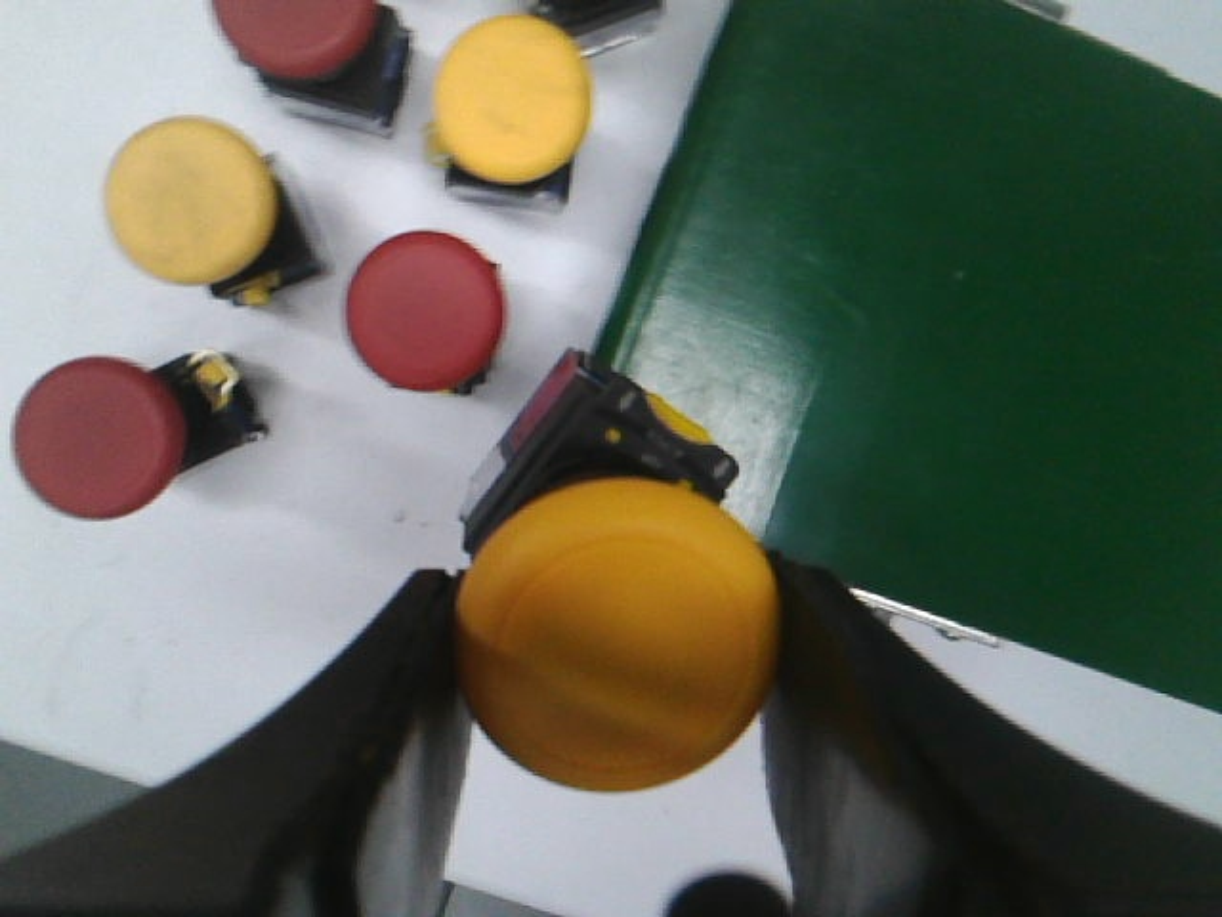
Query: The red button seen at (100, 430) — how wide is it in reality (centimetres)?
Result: 3.8 cm.
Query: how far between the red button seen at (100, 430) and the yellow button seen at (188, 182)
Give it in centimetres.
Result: 6.1 cm.
